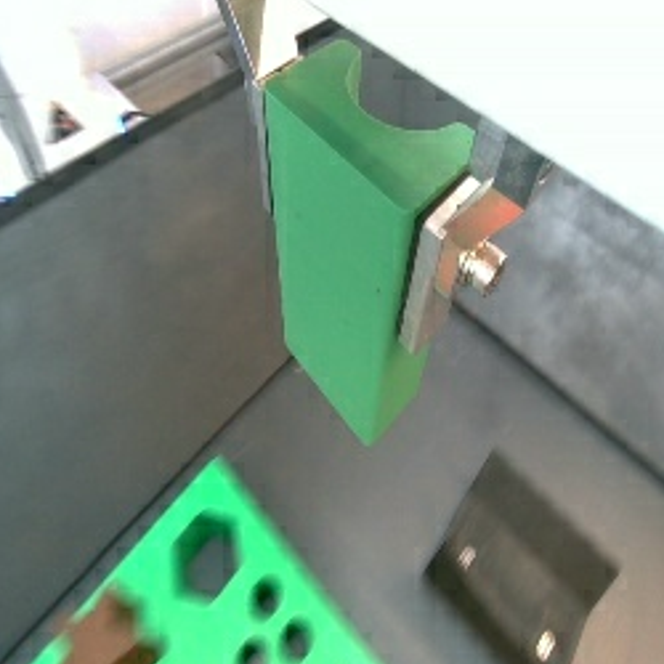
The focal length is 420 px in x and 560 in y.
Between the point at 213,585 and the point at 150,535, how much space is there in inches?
2.61

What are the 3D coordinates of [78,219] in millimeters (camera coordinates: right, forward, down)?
(-209, 335, -70)

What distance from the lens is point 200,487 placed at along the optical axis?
0.338 metres

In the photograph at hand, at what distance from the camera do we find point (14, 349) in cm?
31.0

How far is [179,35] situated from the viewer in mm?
825

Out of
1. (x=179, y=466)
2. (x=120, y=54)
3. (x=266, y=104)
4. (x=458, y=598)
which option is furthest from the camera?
(x=120, y=54)

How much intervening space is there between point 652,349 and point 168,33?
888 millimetres

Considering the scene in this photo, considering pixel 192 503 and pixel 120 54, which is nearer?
pixel 192 503

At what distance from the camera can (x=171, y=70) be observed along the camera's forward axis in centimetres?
80.3

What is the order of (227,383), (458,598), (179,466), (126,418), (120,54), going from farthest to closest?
(120,54), (227,383), (179,466), (126,418), (458,598)

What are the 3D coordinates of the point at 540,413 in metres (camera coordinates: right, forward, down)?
(0.225, 0.452, 0.066)

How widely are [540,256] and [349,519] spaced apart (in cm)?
30.2

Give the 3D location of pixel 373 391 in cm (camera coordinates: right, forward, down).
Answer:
(1.6, 16.8, 1.8)

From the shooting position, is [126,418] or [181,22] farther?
[181,22]

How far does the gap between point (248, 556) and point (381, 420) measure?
187mm

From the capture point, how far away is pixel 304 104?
0.130 metres

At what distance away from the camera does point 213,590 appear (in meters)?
0.344

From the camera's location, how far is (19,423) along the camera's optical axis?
312 millimetres

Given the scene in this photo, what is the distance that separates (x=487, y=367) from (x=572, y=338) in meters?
0.090

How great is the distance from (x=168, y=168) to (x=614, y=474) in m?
0.491

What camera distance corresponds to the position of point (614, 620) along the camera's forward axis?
1.178ft

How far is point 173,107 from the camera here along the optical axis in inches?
15.07

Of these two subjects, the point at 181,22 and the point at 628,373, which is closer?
the point at 628,373
